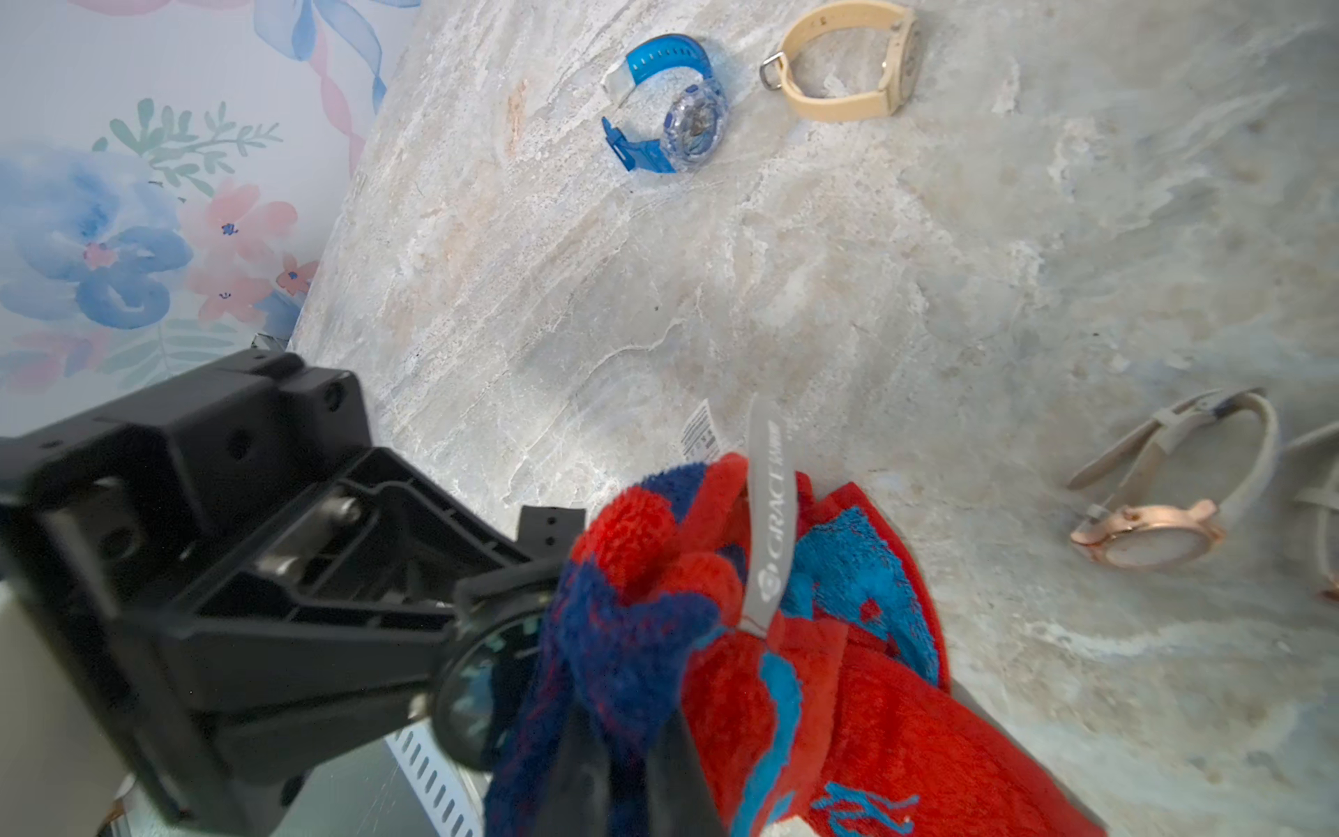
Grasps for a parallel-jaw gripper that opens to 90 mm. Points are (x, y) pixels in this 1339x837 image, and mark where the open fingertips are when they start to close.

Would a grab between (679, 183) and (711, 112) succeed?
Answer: No

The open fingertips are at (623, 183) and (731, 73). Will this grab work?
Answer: Yes

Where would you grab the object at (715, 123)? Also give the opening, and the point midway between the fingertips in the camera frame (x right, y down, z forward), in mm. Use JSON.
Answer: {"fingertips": [[605, 160], [727, 56]], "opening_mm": 90, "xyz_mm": [14, -177, 291]}

